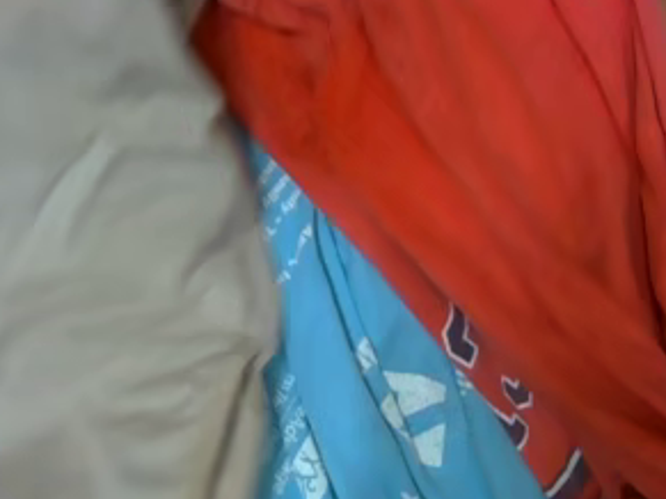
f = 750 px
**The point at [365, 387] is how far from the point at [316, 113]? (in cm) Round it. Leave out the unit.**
12

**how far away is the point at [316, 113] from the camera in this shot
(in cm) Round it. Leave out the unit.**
32

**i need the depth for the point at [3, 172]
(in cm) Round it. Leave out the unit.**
31

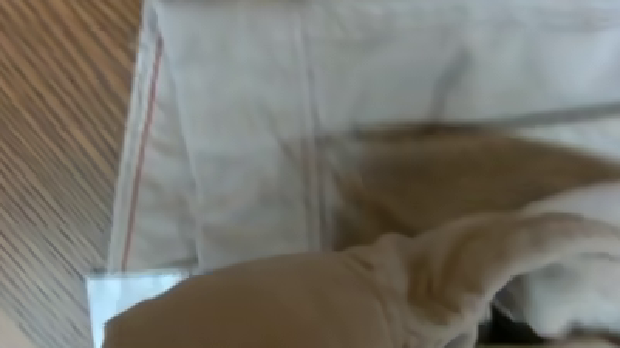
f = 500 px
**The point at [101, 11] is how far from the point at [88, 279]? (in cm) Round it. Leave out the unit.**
9

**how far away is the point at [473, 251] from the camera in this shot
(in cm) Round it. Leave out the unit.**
15

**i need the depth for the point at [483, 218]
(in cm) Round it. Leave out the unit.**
16

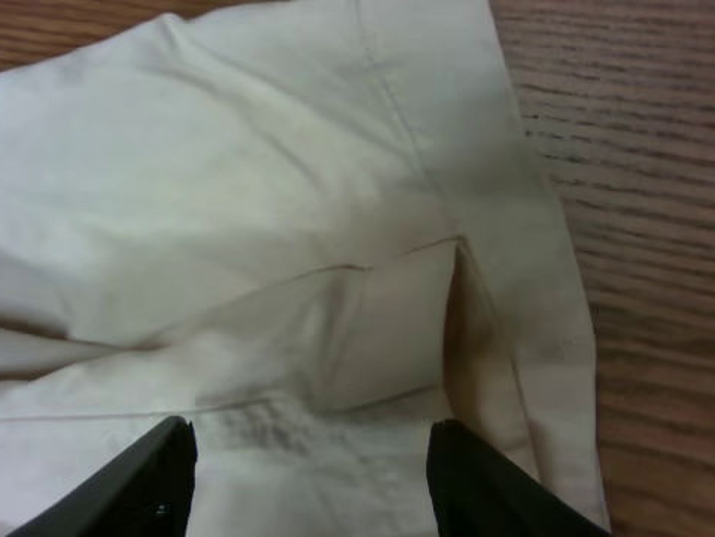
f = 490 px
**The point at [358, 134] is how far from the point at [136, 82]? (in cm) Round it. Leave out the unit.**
7

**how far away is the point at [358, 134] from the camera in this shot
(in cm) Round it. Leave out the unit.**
14

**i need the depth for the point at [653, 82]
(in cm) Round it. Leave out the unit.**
13

